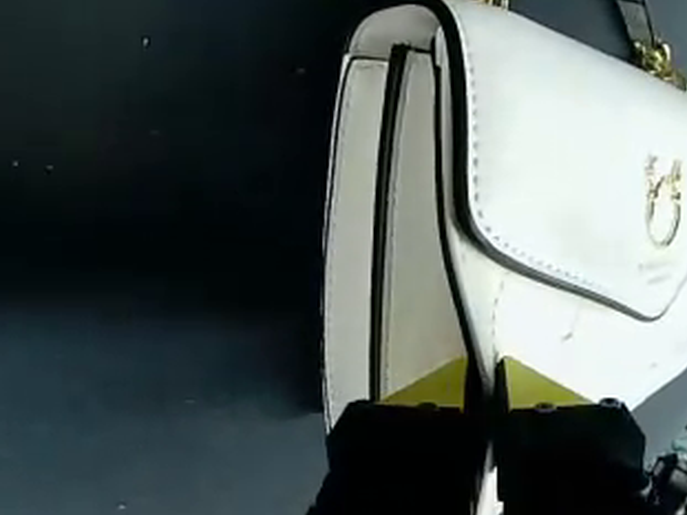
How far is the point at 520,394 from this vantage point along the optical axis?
91 millimetres

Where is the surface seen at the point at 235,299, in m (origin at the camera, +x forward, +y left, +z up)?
(0.136, 0.032, -0.013)

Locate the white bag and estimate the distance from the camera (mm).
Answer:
(553, 204), 101 mm

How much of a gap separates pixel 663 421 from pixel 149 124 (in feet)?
1.961

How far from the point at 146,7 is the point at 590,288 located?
0.449ft

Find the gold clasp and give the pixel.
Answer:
(663, 200)

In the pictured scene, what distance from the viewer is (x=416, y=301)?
0.118m

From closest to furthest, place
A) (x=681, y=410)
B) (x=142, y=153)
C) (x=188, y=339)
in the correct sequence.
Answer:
(x=142, y=153), (x=188, y=339), (x=681, y=410)

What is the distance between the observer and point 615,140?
0.109m

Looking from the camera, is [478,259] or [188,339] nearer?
[478,259]

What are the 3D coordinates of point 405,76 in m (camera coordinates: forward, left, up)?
(0.106, -0.014, 0.043)

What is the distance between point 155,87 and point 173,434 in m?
0.104

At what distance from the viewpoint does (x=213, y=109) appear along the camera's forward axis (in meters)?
0.114

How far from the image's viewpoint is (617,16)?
0.560 feet

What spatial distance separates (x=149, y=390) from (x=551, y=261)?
0.396 ft

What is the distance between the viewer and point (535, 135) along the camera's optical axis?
96 mm

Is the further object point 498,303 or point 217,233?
point 217,233

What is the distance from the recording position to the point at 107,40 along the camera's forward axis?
0.311 ft

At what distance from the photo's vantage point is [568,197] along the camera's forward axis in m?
0.103
